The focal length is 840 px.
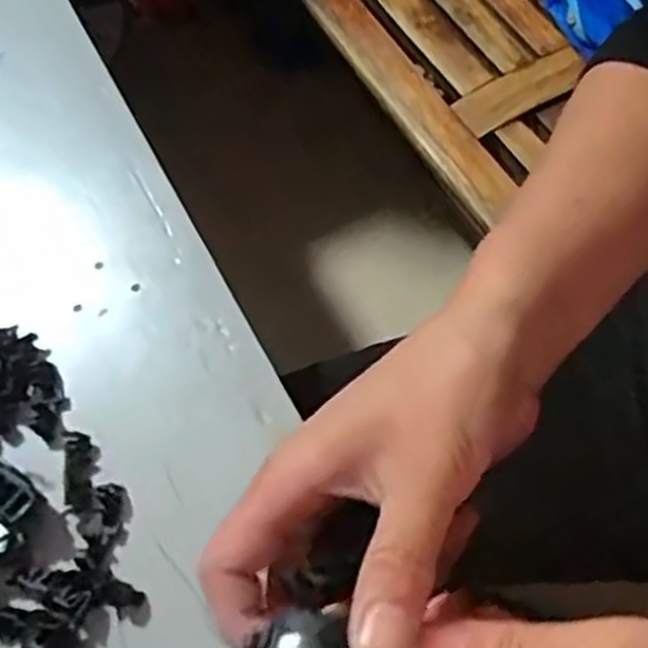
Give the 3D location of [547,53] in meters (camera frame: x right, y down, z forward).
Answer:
(0.213, -0.258, 0.778)

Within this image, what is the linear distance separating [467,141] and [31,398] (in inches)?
18.97

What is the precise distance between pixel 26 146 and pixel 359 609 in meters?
0.351

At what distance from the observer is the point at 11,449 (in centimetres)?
37.1

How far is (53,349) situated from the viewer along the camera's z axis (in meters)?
0.392

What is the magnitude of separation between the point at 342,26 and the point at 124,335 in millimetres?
552

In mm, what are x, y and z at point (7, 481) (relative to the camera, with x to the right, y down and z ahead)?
(-120, 61, 344)

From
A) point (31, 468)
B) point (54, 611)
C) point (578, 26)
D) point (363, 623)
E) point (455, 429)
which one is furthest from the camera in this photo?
point (578, 26)

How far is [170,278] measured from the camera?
1.343 ft

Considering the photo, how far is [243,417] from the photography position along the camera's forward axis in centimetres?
36.4

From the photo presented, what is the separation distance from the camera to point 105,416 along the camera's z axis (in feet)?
1.228

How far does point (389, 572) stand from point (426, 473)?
0.096ft

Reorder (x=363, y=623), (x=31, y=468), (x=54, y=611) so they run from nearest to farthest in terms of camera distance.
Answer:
1. (x=363, y=623)
2. (x=54, y=611)
3. (x=31, y=468)

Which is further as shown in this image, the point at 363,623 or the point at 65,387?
the point at 65,387

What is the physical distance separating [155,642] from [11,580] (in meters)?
0.060

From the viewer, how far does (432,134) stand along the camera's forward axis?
0.749m

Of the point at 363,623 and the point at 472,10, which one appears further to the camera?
the point at 472,10

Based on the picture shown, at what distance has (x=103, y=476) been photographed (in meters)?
0.357

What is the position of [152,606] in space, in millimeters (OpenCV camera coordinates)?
(-63, 106, 329)

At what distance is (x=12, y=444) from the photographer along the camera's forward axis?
1.219ft

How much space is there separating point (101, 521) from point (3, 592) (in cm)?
4.1

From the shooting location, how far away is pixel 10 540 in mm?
337

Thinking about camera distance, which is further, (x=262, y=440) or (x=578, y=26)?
(x=578, y=26)
